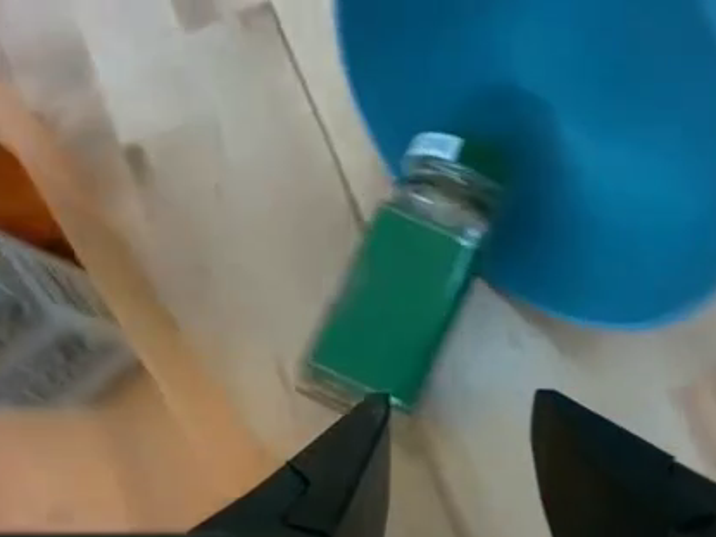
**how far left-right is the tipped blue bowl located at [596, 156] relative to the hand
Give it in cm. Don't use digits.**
six centimetres right

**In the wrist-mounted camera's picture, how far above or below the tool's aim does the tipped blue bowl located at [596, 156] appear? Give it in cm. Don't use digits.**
four centimetres up

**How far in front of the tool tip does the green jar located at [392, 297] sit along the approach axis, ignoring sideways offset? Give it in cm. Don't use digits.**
nine centimetres

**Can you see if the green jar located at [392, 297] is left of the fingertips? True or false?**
true

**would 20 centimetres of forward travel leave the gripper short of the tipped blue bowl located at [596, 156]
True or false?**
false

